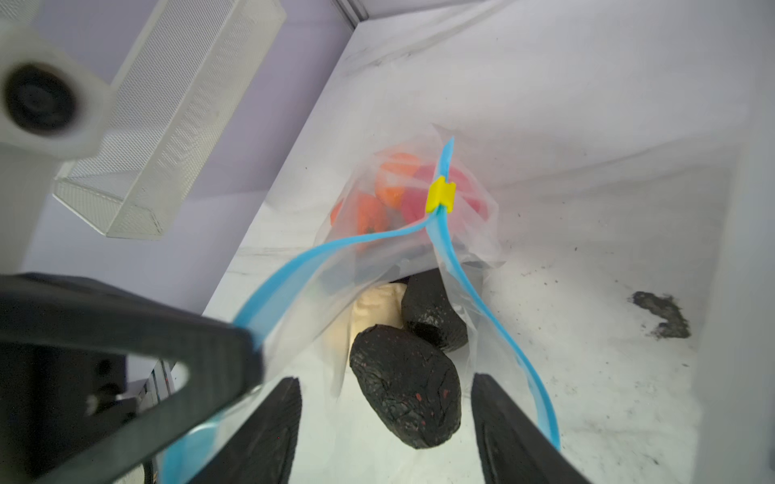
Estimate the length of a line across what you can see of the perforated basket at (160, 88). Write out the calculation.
Actual size ≈ 15.0 cm
Edges: (116, 75), (220, 134)
Size in pixels = √((220 − 116)² + (134 − 75)²) = 120 px
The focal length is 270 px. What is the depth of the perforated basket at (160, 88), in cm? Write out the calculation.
Distance = focal length × actual size / size in pixels = 270 × 15.0 / 120 = 33.8 cm
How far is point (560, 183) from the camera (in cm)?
23.2
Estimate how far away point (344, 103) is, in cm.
45.6
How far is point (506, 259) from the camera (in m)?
0.237
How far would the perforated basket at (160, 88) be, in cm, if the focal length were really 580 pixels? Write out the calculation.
Distance = focal length × actual size / size in pixels = 580 × 15.0 / 120 = 72.5 cm
